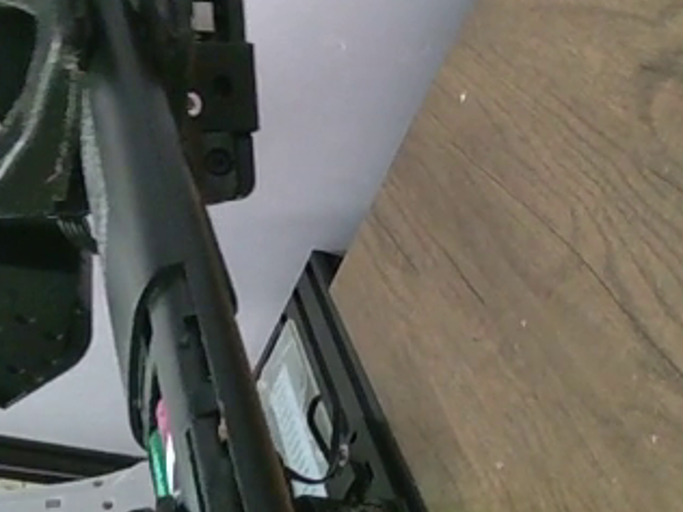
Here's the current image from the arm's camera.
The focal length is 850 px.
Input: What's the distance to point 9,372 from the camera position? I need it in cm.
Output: The depth is 32.9 centimeters.
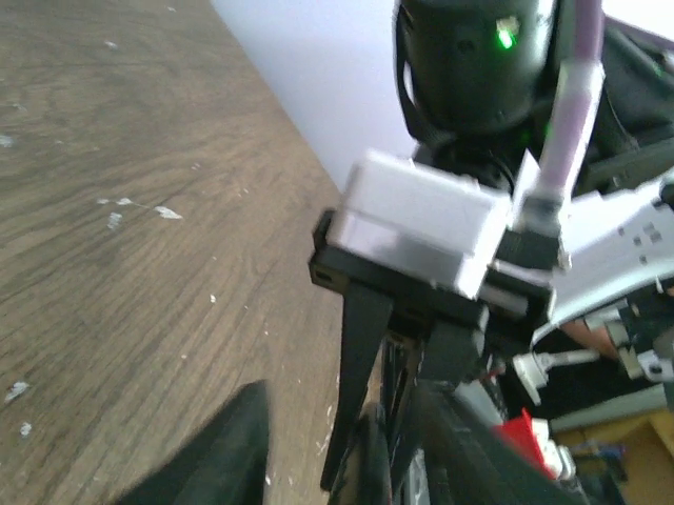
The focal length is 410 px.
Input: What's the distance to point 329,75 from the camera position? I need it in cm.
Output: The depth is 67.4 centimeters.
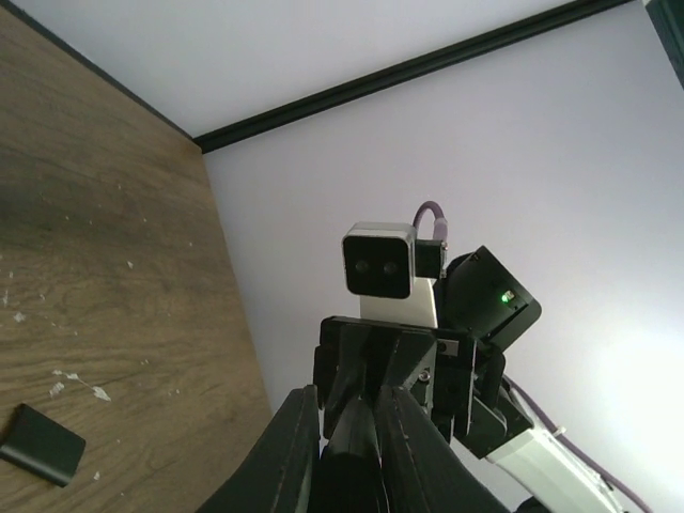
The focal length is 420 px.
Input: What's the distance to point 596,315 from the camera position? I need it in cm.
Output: The depth is 77.6 centimeters.
